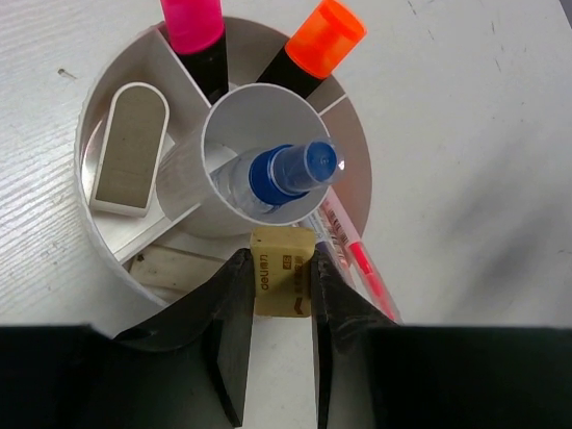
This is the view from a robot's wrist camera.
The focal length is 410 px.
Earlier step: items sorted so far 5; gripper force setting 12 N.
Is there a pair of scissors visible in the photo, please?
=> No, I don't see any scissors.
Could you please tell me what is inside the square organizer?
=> The organizer is actually round, and it holds several small items, including some with brightly coloured caps.
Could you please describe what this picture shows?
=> A black gripper holds a small yellowish block with printed lettering over a round, divided white organizer that contains several small items.
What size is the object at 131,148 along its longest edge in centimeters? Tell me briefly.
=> Looks like 6.5 centimeters.
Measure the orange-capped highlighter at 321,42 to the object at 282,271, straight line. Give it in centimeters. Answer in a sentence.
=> That's roughly 11.6 centimeters.
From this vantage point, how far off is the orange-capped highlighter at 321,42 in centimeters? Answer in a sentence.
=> Its depth is about 19.4 centimeters.
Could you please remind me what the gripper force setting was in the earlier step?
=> It was 12 N.
